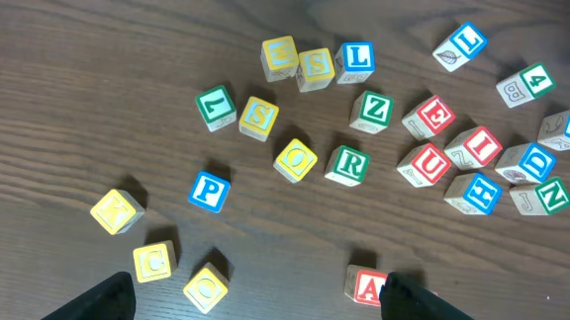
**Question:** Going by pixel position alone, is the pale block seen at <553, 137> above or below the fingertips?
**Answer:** Above

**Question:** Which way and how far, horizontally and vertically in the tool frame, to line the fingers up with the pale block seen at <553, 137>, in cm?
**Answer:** Right: 30.5 centimetres and down: 3.4 centimetres

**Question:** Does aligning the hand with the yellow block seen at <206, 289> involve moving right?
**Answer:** No

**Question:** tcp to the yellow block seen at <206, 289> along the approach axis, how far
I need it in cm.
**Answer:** About 14.0 centimetres

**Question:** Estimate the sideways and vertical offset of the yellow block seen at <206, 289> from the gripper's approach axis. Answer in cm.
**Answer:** Left: 4.3 centimetres and down: 14.2 centimetres

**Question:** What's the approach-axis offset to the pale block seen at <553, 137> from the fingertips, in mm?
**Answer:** About 241 millimetres

